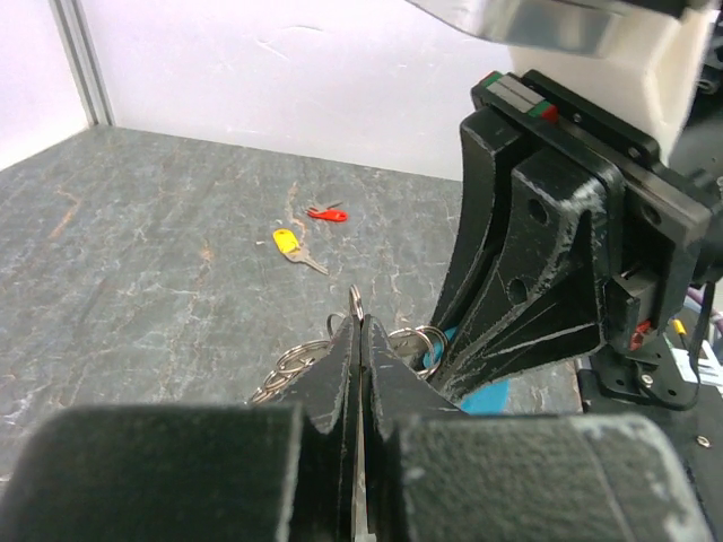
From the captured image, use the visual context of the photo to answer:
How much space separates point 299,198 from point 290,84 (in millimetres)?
206

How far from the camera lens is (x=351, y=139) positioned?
0.683 meters

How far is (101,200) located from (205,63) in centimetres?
27.4

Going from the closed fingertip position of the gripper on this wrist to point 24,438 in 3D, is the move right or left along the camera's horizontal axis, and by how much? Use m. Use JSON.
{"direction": "left", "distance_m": 0.227}

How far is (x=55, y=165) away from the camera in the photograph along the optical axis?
1.933ft

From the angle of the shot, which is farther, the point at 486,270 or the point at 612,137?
the point at 486,270

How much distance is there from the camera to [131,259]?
445 mm

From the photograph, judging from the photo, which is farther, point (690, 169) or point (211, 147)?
point (211, 147)

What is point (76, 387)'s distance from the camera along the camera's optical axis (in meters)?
0.324

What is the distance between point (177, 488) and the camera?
3.0 cm

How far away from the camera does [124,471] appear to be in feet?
0.102

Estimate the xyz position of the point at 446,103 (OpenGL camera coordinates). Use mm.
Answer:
(112, 240, -626)

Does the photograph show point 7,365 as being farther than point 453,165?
No

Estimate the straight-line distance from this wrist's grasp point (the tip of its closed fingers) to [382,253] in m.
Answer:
0.339

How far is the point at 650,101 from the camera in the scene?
0.328 feet

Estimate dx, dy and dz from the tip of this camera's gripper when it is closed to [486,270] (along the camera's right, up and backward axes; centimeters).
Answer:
(4.4, 1.9, -0.9)

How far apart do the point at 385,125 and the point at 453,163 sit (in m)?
0.117

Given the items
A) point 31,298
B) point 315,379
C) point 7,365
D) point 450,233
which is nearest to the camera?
point 315,379

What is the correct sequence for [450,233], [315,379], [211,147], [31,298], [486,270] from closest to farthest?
[315,379] < [486,270] < [31,298] < [450,233] < [211,147]

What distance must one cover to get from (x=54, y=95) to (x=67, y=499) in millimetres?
831

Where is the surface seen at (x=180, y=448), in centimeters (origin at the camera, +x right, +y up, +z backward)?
(-1.4, -1.3, -3.2)

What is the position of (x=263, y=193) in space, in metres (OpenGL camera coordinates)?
(-0.134, 0.101, -0.569)

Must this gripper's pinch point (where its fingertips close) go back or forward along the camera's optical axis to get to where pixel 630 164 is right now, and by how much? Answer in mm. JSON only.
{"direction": "back", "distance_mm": 38}

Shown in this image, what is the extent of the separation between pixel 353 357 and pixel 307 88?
2.039 ft

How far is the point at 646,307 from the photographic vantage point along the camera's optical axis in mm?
146

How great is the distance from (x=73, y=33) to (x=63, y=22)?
0.055 ft

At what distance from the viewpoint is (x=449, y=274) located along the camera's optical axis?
6.82 inches
